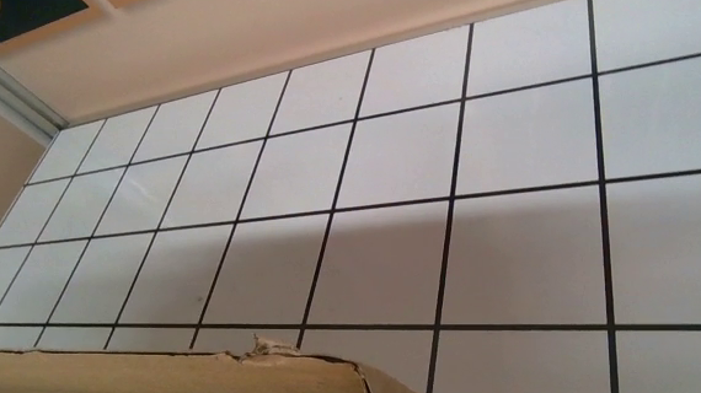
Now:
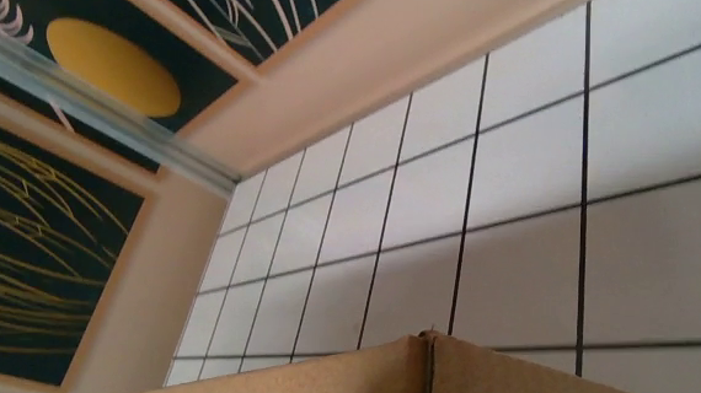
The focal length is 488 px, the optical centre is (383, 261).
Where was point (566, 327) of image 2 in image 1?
[425, 310]
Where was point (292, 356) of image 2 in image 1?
[114, 326]
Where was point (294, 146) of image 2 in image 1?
[145, 100]
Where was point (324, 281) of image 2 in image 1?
[165, 248]
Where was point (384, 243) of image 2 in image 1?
[243, 214]
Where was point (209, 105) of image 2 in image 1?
[42, 25]
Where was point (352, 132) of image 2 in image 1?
[218, 97]
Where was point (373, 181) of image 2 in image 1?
[237, 149]
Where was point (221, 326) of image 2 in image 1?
[18, 288]
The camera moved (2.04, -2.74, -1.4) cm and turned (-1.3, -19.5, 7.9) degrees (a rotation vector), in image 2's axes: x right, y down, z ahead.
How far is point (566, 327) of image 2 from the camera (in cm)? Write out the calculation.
Same point in image 1: (425, 310)
Lens distortion: small
Without the rotation = (425, 310) rotated by (1.3, 19.5, -7.9) degrees = (610, 284)
Disparity in x = 610 - 566 = 44 px
Pixels from centre = 610 - 383 = 227 px
Depth = (focal length × move right - pixels from centre × move ahead) / disparity = (488 × 2.04 - 227 × (-1.4)) / 44 = (995.52 - (-317.8)) / 44 = 1313.32 / 44 = 29.8 cm
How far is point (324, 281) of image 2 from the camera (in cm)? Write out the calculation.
Same point in image 1: (165, 248)
Lens distortion: small
Without the rotation = (165, 248) rotated by (1.3, 19.5, -7.9) degrees = (343, 255)
Disparity in y = 255 - 281 = -26 px
Pixels from centre = 255 - 261 = -6 px
Depth = (focal length × move down - pixels from centre × move ahead) / disparity = (488 × (-2.74) - (-6) × (-1.4)) / (-26) = (-1337.12 - 8.4) / (-26) = -1345.52 / (-26) = 51.8 cm
